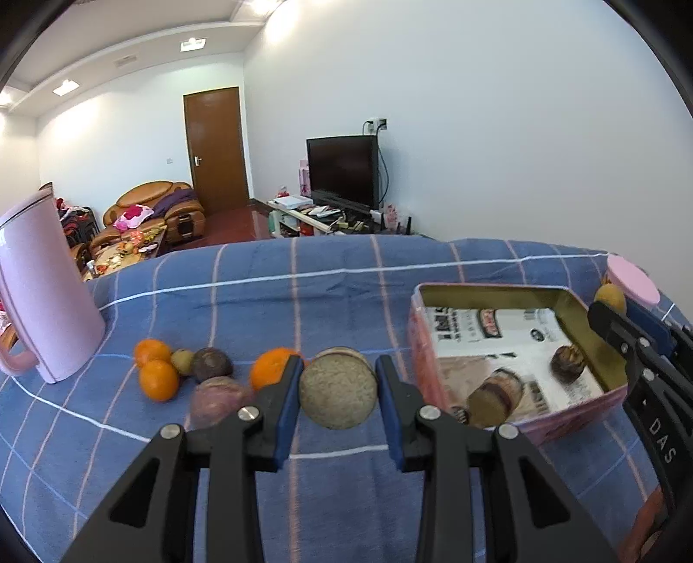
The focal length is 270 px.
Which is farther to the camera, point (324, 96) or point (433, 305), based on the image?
point (324, 96)

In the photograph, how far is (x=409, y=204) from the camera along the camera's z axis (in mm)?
1413

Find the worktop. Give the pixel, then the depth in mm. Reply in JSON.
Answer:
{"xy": [338, 277], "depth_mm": 267}

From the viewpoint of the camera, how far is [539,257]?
27.1 centimetres

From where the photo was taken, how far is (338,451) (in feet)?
0.505

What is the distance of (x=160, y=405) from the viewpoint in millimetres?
176

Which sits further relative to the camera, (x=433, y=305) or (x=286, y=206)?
(x=286, y=206)

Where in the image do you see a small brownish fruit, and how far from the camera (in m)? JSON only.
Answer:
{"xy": [182, 360], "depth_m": 0.197}

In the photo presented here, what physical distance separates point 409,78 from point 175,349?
155.1 centimetres

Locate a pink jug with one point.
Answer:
(41, 295)

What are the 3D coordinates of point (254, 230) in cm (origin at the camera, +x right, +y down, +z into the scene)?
(-97.7, -77.2, 293.0)

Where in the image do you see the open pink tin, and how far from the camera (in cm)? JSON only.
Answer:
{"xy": [516, 290], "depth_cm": 23.6}

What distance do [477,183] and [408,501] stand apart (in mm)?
1240

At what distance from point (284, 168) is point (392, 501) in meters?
3.012

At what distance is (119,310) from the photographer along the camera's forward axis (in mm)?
271

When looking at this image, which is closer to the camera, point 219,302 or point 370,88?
point 219,302

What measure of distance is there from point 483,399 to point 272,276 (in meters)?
0.222

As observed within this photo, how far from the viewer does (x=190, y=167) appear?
3.185 metres

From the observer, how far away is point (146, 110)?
2338mm

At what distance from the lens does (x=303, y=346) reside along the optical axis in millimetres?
240

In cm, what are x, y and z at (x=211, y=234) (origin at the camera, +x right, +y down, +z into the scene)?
(-155.8, -75.0, 292.4)
